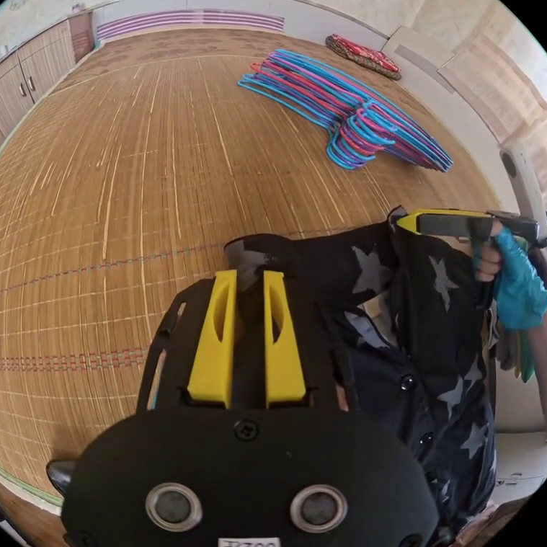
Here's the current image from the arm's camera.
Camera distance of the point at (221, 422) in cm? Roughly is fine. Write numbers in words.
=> five centimetres
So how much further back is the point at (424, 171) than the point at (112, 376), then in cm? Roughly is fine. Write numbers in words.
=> forty-four centimetres
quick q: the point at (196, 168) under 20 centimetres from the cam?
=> no
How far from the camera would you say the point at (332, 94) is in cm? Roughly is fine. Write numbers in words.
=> forty-one centimetres
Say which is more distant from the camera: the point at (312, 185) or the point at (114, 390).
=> the point at (312, 185)
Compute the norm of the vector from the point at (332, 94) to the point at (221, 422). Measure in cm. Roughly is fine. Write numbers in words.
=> sixty-six centimetres
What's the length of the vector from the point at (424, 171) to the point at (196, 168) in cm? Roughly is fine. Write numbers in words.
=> eighty-four centimetres
